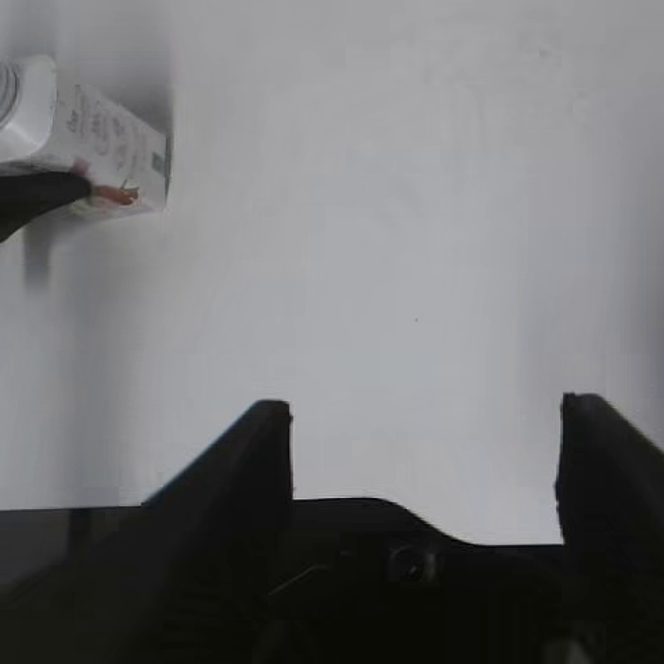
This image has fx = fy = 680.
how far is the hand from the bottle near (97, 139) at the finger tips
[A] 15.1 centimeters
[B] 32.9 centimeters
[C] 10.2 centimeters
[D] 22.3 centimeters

B

